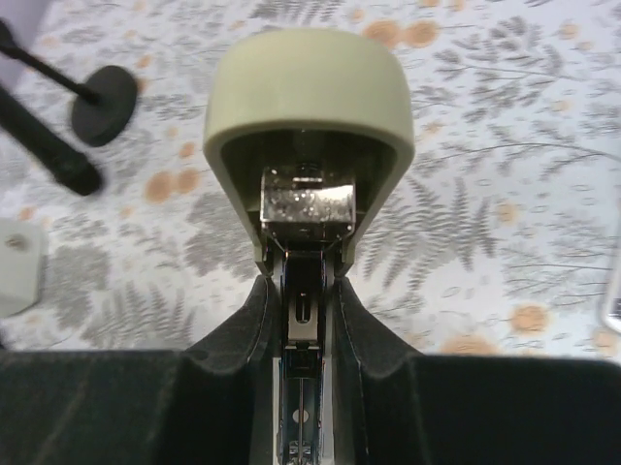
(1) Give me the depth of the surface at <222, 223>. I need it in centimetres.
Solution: About 39.0 cm
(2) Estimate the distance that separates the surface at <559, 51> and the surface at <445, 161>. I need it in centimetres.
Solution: About 12.5 cm
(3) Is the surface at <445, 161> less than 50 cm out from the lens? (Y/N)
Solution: Y
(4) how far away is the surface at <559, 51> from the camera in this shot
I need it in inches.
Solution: About 12.1 in
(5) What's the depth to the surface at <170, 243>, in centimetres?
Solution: About 41.0 cm
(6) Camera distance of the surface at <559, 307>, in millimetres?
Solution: About 264 mm
